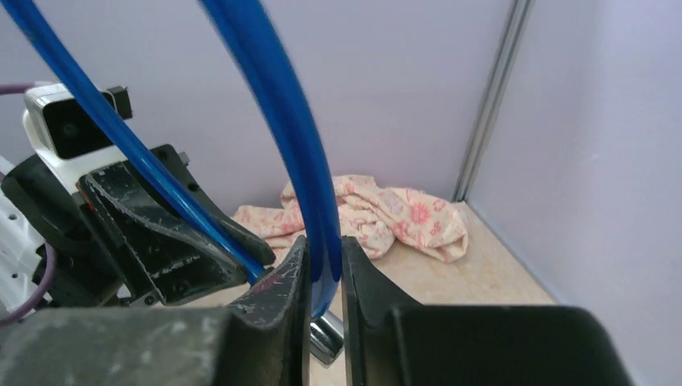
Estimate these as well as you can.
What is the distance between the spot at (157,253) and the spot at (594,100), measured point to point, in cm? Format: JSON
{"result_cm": 66.6}
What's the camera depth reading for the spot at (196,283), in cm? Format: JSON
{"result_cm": 21.6}
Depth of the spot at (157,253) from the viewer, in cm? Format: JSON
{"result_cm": 21.5}
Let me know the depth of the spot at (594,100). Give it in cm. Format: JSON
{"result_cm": 56.6}
